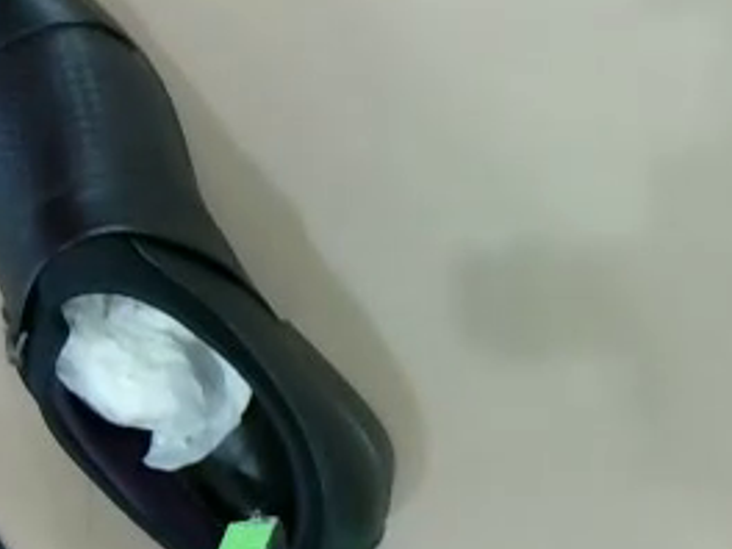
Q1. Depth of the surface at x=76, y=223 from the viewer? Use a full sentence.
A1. In this image, the depth of the surface at x=76, y=223 is roughly 11.3 inches.

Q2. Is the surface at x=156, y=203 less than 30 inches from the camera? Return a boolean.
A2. True

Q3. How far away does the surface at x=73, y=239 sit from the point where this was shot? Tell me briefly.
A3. The surface at x=73, y=239 is at a depth of 11.1 inches.

